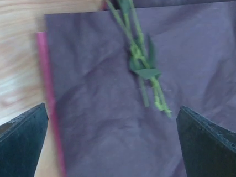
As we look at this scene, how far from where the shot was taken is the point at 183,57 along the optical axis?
29.8 cm

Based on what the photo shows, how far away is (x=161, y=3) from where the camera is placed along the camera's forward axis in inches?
11.87

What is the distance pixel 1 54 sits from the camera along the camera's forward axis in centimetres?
25.0

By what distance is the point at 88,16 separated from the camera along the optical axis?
0.263 metres

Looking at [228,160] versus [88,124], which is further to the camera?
[88,124]

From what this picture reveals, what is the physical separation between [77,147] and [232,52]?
223 mm

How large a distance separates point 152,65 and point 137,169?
0.423ft

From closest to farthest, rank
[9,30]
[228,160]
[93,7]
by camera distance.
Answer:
[228,160] → [9,30] → [93,7]

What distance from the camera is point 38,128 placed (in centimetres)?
13.1

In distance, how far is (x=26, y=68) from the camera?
0.258 meters

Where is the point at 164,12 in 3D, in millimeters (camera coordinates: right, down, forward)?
(55, -90, 280)

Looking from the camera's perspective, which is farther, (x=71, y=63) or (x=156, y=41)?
(x=156, y=41)

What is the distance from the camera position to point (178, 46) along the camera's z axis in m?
0.294

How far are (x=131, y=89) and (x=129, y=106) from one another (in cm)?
2.0

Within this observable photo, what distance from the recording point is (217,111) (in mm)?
324

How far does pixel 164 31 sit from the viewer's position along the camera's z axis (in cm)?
28.7

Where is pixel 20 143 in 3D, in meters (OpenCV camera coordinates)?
(-0.043, 0.024, 0.106)

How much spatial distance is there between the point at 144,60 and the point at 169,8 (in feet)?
0.221

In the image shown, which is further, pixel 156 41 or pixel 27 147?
pixel 156 41

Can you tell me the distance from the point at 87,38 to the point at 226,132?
198 mm

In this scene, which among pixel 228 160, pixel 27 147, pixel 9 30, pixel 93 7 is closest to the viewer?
pixel 228 160

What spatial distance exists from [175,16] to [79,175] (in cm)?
21.6

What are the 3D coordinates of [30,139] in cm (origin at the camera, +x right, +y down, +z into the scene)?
(-4.3, 2.5, 11.8)
